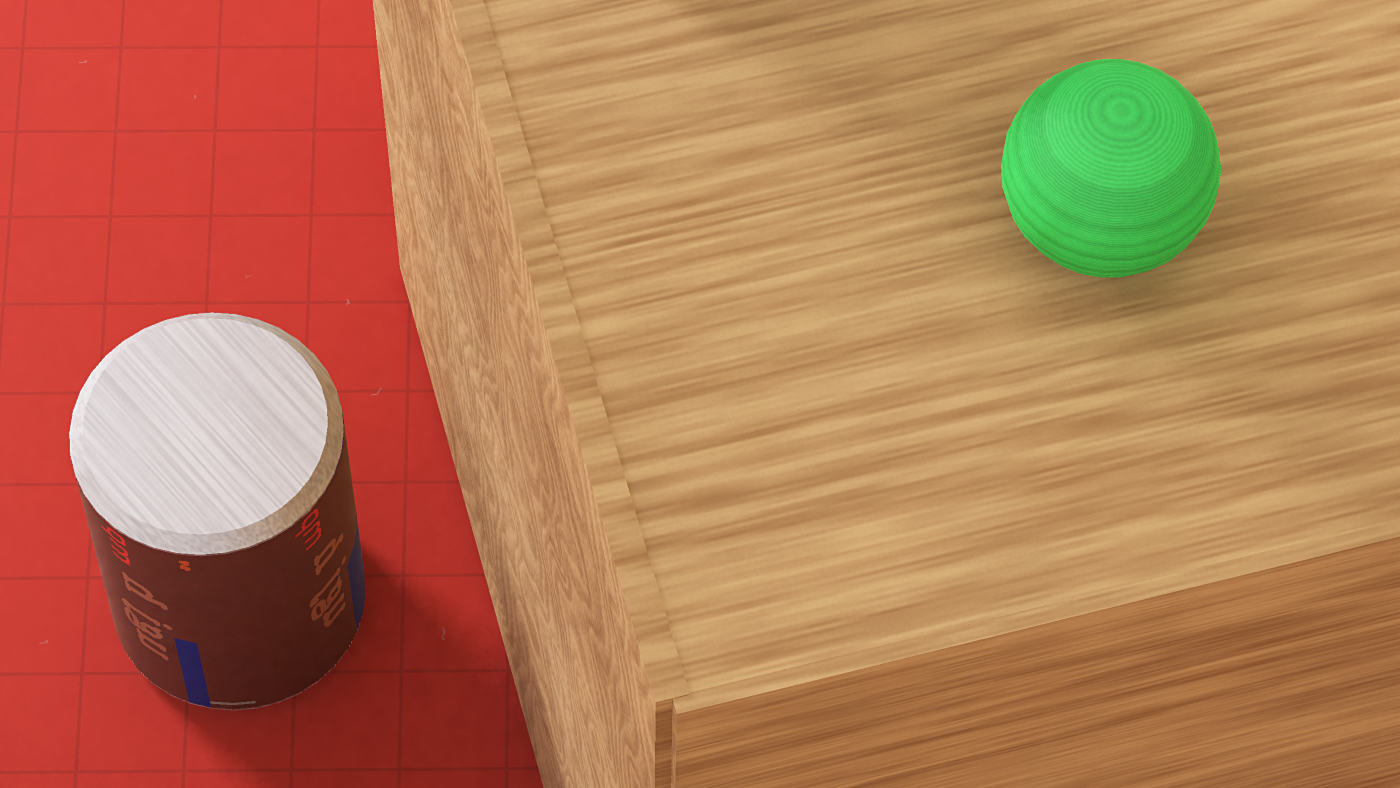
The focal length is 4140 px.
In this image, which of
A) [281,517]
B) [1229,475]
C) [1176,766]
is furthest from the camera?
[281,517]

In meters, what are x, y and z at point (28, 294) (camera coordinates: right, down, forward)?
(-0.205, -0.030, 1.262)

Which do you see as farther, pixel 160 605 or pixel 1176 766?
pixel 160 605

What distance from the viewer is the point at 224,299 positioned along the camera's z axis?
4.140ft

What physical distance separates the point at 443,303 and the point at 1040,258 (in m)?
0.277

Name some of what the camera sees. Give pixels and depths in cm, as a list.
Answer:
- can (221, 509): 110.5 cm

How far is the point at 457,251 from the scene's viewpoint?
41.66 inches

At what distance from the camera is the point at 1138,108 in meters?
0.865

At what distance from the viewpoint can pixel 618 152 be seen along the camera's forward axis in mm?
913

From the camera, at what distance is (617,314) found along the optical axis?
893 mm

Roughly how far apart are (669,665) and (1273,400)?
0.144 m

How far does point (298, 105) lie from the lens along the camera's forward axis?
129.5 cm

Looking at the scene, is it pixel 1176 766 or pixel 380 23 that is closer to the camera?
pixel 1176 766

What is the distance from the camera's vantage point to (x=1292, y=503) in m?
0.874

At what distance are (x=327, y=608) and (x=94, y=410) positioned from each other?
0.094 metres

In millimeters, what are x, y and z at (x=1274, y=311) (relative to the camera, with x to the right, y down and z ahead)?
(124, -18, 896)

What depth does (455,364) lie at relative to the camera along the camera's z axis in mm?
1146

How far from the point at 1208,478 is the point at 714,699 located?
0.383 feet
